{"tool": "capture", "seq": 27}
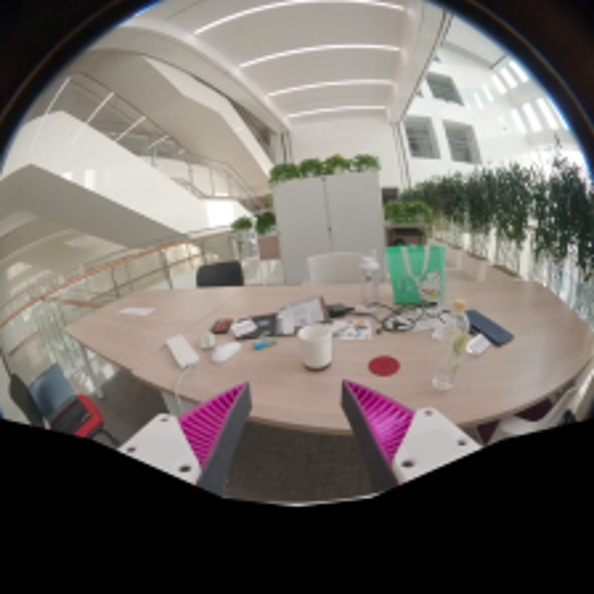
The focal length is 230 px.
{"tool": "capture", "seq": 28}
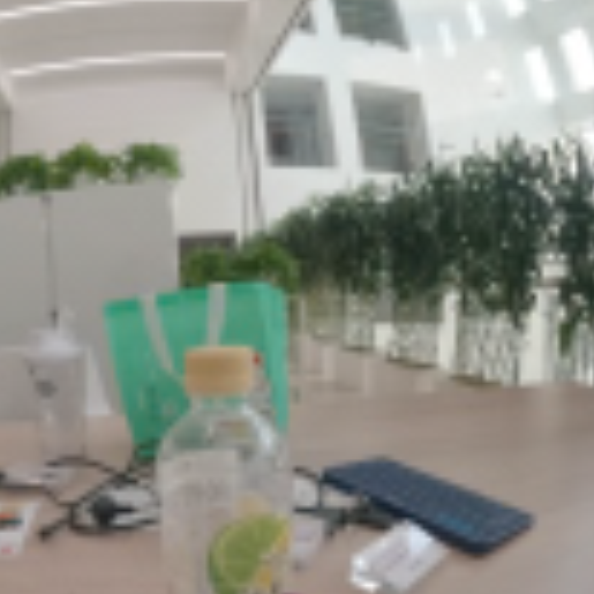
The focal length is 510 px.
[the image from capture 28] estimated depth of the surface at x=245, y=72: 7.903m.
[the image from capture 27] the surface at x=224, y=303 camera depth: 1.253m.
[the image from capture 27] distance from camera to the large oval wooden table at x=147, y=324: 1.074m.
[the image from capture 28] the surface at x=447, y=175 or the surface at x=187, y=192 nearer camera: The surface at x=447, y=175.
